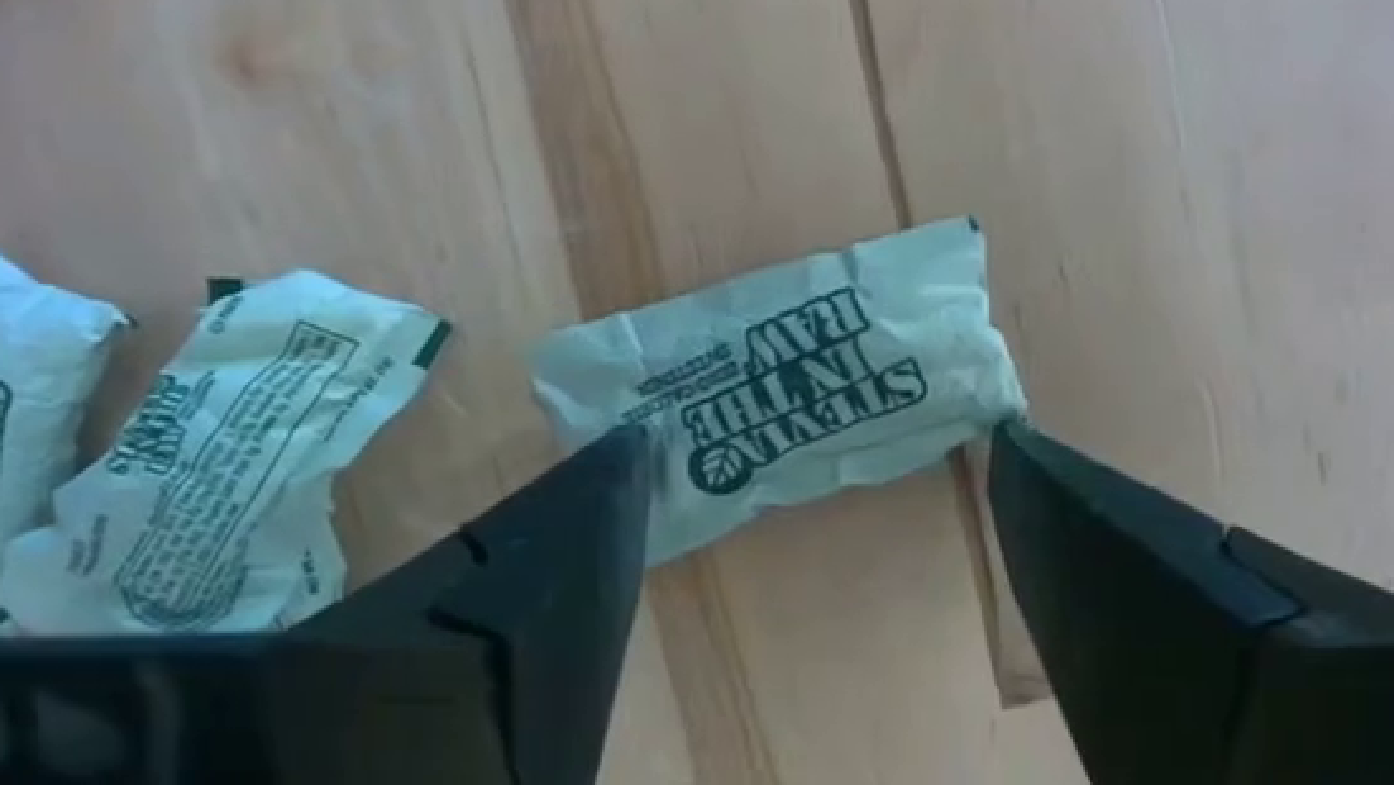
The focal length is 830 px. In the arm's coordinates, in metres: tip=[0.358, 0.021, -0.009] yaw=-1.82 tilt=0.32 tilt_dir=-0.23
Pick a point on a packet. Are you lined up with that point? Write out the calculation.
Packet: pixel (944, 312)
Spot straight below the gripper: (840, 472)
Offset right in the image ~ 0.012 m
Offset up in the image ~ 0.022 m
Image right, in the arm's axes = (cos(yaw), sin(yaw)) = (cos(-1.82), sin(-1.82)) = (-0.247, -0.969)
Image up, in the arm's axes = (-sin(yaw), cos(yaw)) = (0.969, -0.247)
Move = offset right * image right + offset up * image up = 0.012 * (-0.247, -0.969) + 0.022 * (0.969, -0.247) = (0.018, -0.017) m
New position = tip + move = (0.358, 0.021) + (0.018, -0.017) = (0.376, 0.004) m
Length of the move = sqrt(0.018**2 + (-0.017)**2) = 0.025 m
Lined up (within 0.02 m)? 0.025 >= 0.02, so no
